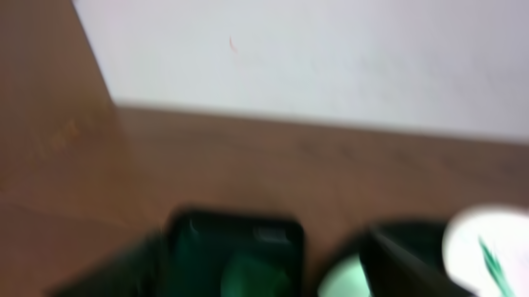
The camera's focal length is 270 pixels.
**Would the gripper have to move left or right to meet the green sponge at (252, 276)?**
Left

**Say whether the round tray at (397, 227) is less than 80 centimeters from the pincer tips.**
Yes

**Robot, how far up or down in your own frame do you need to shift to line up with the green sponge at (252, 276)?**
Down by 20.1 centimeters

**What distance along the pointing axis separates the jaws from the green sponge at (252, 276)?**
Approximately 14.5 centimeters

